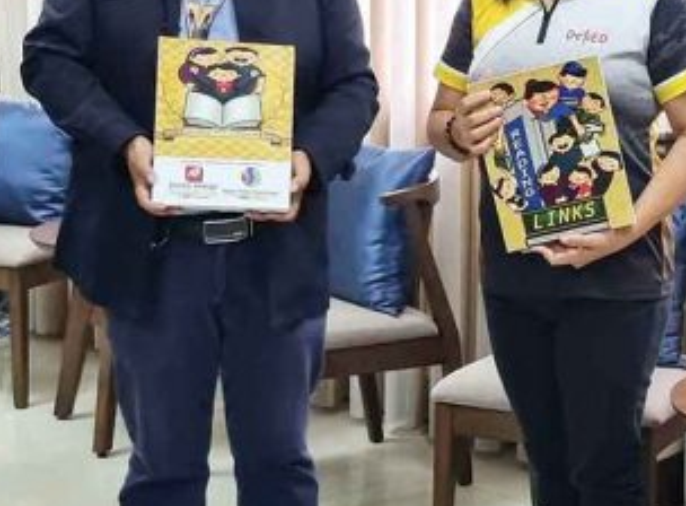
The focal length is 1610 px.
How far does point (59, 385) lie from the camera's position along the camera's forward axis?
14.9ft

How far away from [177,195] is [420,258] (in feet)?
5.10

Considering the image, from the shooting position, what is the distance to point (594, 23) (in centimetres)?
239

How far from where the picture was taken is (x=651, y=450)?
3040mm

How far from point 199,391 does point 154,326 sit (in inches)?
5.5

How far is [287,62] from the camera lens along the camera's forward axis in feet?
8.11

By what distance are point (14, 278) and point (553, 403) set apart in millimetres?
2437

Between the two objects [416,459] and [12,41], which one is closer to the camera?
[416,459]

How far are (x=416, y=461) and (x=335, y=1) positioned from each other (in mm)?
1754

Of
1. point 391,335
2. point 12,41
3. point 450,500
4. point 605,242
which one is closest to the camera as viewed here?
point 605,242

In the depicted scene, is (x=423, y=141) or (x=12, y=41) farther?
(x=12, y=41)

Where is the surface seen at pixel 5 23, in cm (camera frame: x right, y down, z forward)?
(-113, -76, 539)

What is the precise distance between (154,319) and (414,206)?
4.55 feet

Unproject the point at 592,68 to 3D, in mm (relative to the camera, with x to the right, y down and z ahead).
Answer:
(362, -267, 2336)

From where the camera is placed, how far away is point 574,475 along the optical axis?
2.52 metres

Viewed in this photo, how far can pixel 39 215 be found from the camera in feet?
16.3

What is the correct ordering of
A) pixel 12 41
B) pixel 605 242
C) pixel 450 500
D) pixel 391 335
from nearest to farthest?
1. pixel 605 242
2. pixel 450 500
3. pixel 391 335
4. pixel 12 41

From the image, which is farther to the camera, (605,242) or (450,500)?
(450,500)

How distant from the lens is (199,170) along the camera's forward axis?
2437 mm

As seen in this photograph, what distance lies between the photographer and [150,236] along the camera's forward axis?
8.34 feet

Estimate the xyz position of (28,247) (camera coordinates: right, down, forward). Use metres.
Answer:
(-0.92, -0.02, 4.70)

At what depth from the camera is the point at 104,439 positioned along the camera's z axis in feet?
13.6

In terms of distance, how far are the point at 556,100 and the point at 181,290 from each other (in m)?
0.66
